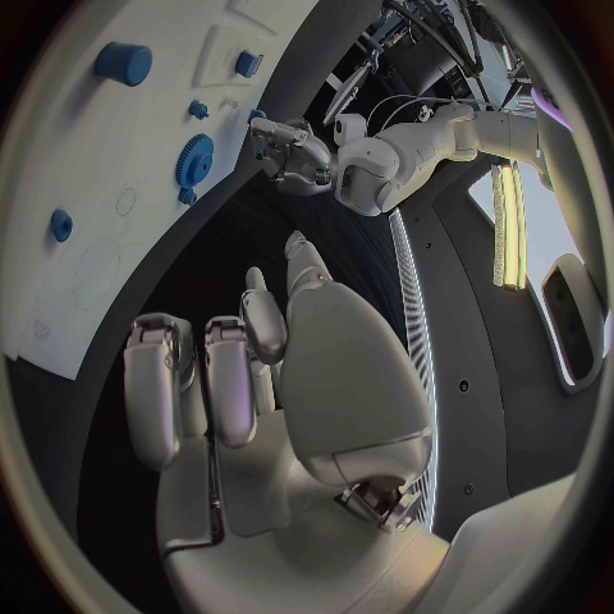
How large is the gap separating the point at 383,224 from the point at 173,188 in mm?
2775

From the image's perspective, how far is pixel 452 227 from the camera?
1558mm

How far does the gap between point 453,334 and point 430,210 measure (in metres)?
1.661

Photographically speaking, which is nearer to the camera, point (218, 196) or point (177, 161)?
point (177, 161)

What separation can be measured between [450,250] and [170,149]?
229.7 cm

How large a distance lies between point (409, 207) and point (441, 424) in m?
2.601

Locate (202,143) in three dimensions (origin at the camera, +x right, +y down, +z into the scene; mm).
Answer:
(-117, -154, 148)

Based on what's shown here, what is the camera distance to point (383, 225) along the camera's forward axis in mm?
2346

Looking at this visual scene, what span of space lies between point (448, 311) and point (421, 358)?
45.3cm

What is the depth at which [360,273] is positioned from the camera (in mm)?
1306

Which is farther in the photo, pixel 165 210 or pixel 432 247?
pixel 432 247

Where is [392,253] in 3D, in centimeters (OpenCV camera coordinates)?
(121.2, -57.0, 209.8)

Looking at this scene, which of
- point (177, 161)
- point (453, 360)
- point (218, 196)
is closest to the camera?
point (177, 161)

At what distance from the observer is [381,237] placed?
206.2 cm

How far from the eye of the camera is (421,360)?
1283mm

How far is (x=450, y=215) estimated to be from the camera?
1628 millimetres

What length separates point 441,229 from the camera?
1.678 m

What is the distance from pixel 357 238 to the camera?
1.522 m

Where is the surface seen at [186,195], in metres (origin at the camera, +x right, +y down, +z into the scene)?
(-0.157, -0.121, 0.183)

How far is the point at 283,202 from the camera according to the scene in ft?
3.166

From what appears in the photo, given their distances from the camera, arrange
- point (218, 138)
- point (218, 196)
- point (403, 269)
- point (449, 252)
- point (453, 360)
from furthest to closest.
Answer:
1. point (403, 269)
2. point (449, 252)
3. point (453, 360)
4. point (218, 196)
5. point (218, 138)

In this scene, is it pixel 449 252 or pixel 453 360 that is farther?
pixel 449 252

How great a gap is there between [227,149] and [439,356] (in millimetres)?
1695
